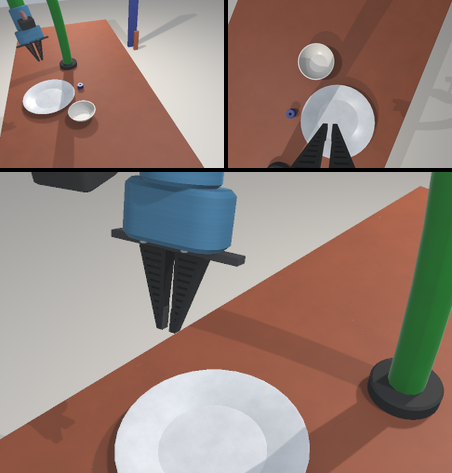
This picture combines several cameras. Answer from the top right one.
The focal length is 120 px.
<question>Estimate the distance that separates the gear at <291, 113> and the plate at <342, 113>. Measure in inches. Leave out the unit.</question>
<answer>6.2</answer>
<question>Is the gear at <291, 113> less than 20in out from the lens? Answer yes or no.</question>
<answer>Yes.</answer>
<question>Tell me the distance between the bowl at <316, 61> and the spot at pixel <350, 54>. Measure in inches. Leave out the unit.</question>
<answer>4.3</answer>
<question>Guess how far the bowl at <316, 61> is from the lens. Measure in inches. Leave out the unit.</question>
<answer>14.5</answer>
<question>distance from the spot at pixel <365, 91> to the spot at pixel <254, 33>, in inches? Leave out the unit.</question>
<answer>15.8</answer>
